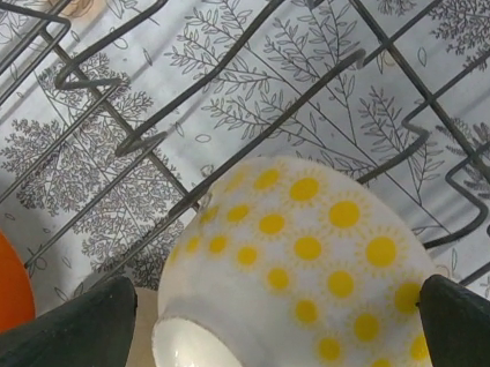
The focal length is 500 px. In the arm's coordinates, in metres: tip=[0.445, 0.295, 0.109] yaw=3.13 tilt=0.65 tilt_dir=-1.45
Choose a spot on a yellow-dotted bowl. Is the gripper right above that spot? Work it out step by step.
Yellow-dotted bowl: at (290, 352)
Going straight down, the gripper lands at: (277, 283)
Error right in the image ≈ 0.005 m
Error up in the image ≈ -0.014 m
Image right, in the arm's axes = (cos(yaw), sin(yaw)) = (cos(3.13), sin(3.13)) = (-1.000, 0.012)
Image up, in the arm's axes = (-sin(yaw), cos(yaw)) = (-0.012, -1.000)
Move = error right × image right + error up × image up = 0.005 × (-1.000, 0.012) + (-0.014) × (-0.012, -1.000) = (-0.005, 0.014) m
Goal = tip + move = (0.445, 0.295) + (-0.005, 0.014) = (0.440, 0.309) m
Length of the move = √((-0.005)² + 0.014²) = 0.015 m
Lined up (within 0.02 m)? 0.015 < 0.02, so yes
